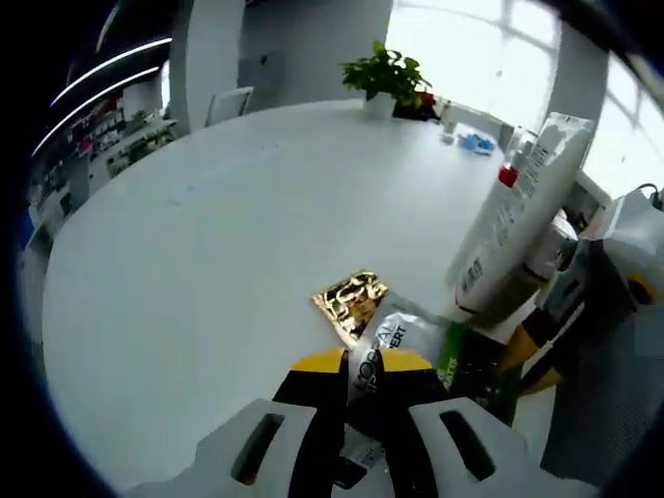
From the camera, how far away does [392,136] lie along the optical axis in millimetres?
599

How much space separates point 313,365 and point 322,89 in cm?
268.1

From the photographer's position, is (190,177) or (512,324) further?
(190,177)

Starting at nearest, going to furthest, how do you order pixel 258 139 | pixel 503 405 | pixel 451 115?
1. pixel 503 405
2. pixel 258 139
3. pixel 451 115

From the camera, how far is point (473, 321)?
0.540 ft

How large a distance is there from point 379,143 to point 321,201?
1.095 ft

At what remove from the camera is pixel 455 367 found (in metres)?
0.14

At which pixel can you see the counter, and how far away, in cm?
[208,240], 21.8 cm

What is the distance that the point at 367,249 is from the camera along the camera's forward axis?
23.4cm

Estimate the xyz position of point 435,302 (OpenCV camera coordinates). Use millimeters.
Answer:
(76, 44, 193)

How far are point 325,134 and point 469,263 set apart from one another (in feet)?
1.77

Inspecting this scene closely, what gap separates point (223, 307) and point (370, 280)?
137 mm

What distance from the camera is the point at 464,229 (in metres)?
0.28

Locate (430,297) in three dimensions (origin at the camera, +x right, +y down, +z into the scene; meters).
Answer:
(0.072, 0.039, 0.197)

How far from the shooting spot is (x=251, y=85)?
2049 millimetres

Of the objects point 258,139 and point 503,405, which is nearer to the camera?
point 503,405

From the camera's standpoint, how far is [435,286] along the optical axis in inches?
8.13

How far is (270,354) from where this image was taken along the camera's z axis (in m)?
0.14
